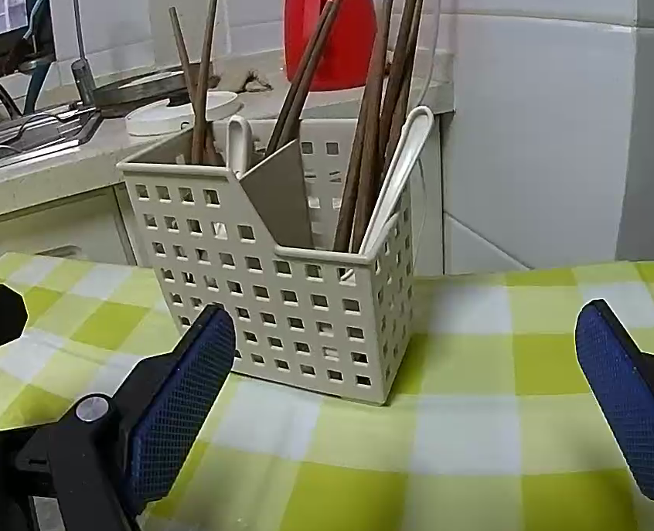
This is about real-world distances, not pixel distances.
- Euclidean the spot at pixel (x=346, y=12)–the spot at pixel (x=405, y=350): 45.5 centimetres.
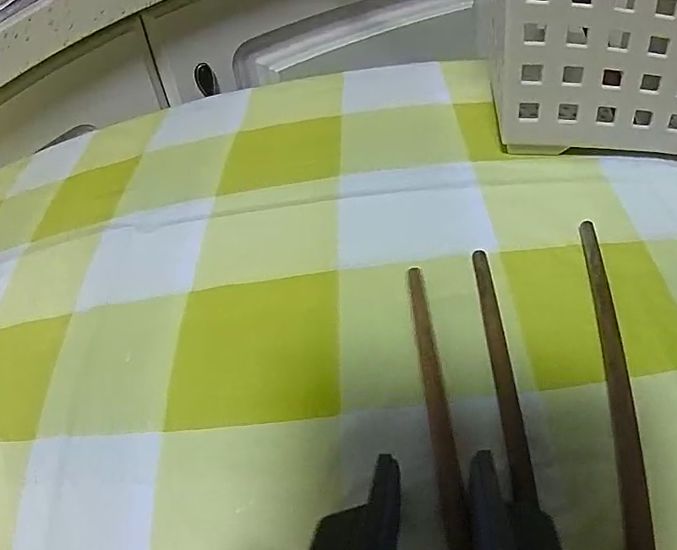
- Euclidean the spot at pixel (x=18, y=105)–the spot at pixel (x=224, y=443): 33.7 centimetres.
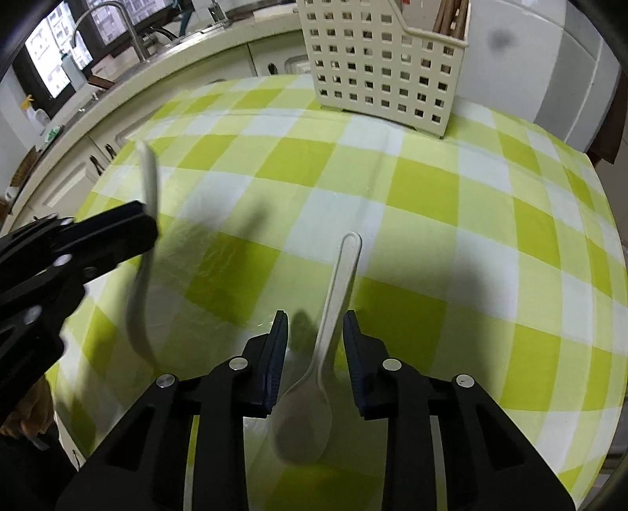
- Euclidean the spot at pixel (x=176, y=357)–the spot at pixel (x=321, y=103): 27.5 centimetres.
